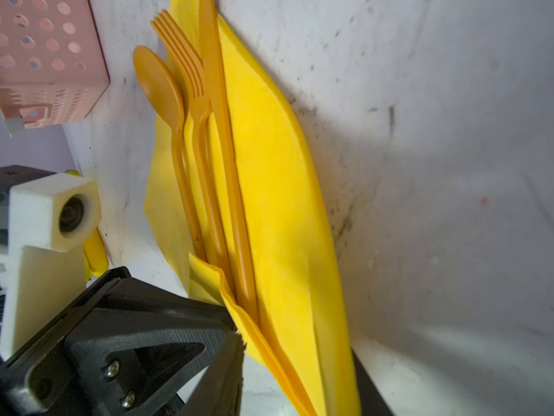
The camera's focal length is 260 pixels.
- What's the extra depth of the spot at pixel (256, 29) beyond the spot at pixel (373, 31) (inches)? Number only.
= 1
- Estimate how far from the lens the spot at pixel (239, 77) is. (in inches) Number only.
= 4
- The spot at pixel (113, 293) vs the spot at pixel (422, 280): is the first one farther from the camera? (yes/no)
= Yes.
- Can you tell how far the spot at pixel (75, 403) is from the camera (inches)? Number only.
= 6
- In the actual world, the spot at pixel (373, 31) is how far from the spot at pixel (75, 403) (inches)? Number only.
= 8
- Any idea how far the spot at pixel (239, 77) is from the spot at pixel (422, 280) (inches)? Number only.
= 4
